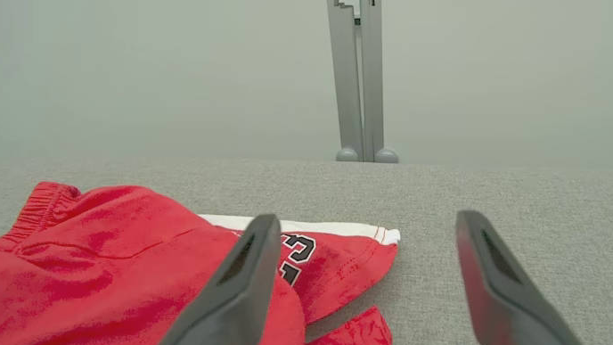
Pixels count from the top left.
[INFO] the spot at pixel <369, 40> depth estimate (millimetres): 661
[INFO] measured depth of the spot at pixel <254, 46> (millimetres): 715
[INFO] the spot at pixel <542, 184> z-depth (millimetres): 367
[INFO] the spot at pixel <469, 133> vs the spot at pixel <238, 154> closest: spot at pixel <469, 133>
